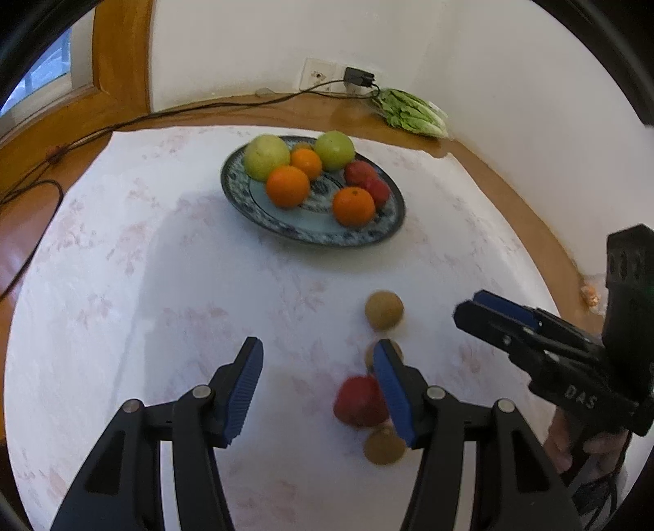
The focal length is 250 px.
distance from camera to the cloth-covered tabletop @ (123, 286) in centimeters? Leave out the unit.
13.4
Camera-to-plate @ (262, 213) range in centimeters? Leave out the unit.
19.2
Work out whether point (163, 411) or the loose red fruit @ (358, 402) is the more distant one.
loose red fruit @ (358, 402)
